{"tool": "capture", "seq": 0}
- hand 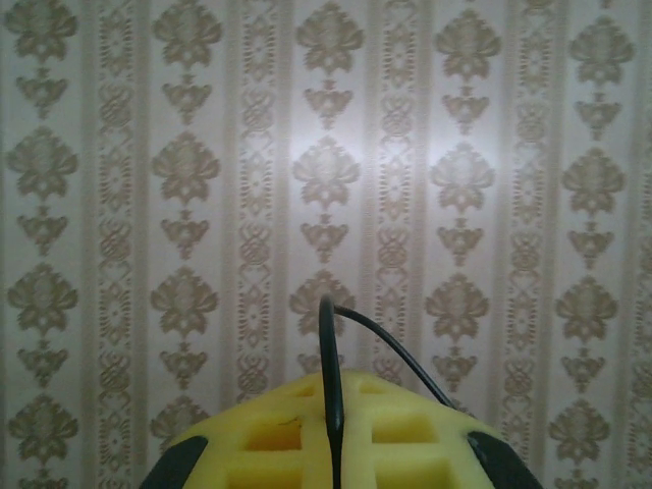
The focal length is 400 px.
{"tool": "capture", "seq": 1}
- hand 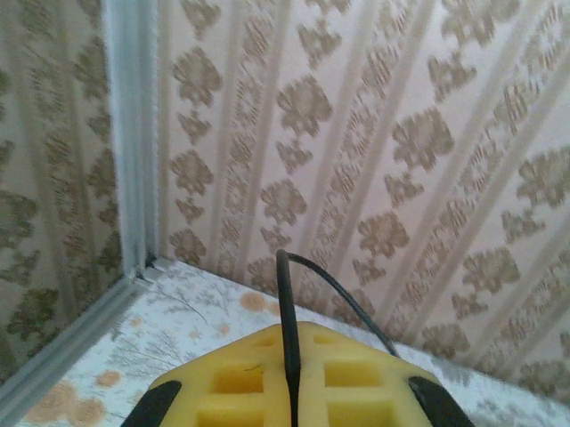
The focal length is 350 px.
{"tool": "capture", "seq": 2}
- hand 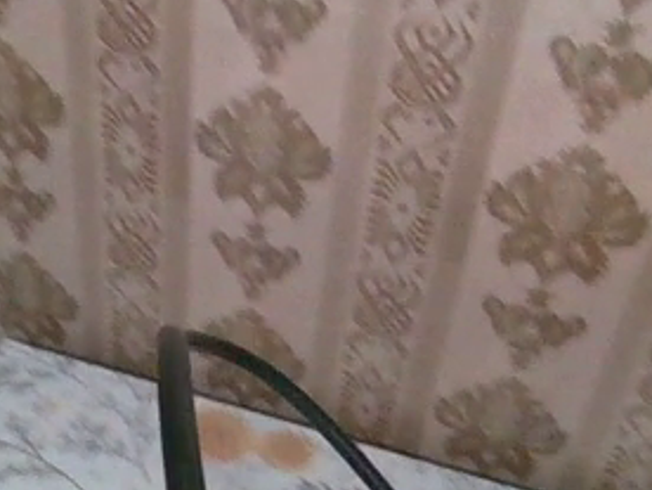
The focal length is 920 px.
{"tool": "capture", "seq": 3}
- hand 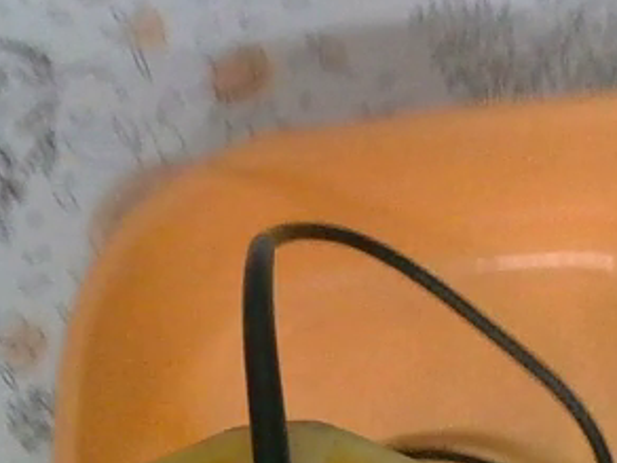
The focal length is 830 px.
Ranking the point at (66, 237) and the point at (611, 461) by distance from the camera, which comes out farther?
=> the point at (66, 237)
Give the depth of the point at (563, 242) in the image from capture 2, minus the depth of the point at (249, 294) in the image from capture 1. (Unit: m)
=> -0.103 m
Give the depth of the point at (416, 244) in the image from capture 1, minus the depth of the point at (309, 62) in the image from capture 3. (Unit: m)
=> 0.195 m
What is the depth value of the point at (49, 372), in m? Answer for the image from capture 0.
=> approx. 0.401 m
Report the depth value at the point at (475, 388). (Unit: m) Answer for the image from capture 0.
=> approx. 0.420 m
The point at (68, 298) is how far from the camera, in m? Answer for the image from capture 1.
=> approx. 0.474 m
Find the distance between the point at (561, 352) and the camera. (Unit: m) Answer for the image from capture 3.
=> approx. 0.212 m
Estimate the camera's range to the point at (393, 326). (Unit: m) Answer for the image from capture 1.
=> approx. 0.525 m
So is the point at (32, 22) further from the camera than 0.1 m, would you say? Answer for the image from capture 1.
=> yes
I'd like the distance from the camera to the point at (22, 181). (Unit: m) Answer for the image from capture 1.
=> approx. 0.352 m
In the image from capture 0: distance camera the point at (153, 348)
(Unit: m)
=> approx. 0.405 m
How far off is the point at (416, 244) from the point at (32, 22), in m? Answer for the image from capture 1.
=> approx. 0.474 m
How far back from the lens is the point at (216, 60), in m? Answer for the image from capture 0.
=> approx. 0.393 m
